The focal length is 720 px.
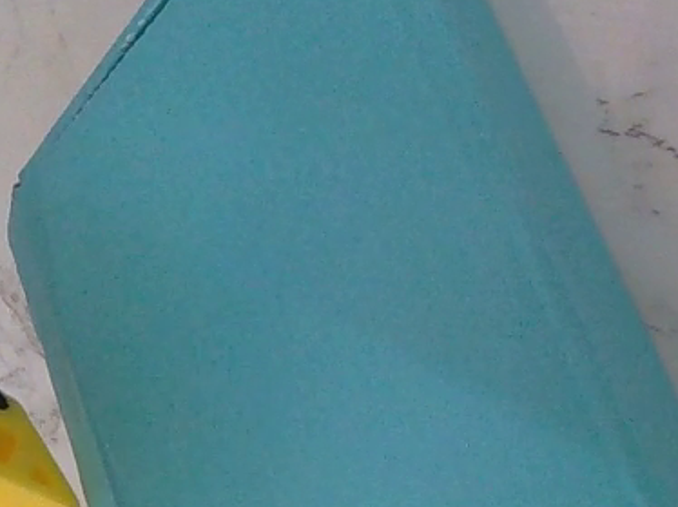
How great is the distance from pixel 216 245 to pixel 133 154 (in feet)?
0.116

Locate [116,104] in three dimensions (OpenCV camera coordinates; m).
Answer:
(-0.052, -0.035, 0.175)

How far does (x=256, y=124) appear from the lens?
0.146 m

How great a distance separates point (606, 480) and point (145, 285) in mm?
113

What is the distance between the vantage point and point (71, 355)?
0.192 m

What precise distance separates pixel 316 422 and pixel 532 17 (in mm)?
85

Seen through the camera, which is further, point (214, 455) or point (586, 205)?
point (214, 455)

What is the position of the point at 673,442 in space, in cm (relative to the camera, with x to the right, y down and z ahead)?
(5.3, 3.0, 10.6)

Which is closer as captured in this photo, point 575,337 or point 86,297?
point 575,337

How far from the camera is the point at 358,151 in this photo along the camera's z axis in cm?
13.0

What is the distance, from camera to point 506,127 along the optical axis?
4.75 inches

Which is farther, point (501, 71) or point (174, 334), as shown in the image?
point (174, 334)

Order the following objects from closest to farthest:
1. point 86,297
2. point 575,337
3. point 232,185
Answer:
point 575,337 → point 232,185 → point 86,297

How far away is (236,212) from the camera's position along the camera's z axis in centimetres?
15.0

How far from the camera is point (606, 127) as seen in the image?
0.405 ft

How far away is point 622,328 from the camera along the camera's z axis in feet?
0.370

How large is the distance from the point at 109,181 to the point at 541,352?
117mm

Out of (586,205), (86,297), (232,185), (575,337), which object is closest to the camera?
(575,337)

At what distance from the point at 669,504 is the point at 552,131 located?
68 millimetres

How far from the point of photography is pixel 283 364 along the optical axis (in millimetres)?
141

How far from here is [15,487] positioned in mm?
179

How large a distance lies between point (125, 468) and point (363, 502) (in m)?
0.075

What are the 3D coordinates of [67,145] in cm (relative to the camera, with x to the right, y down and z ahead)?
(-6.8, -2.7, 18.9)
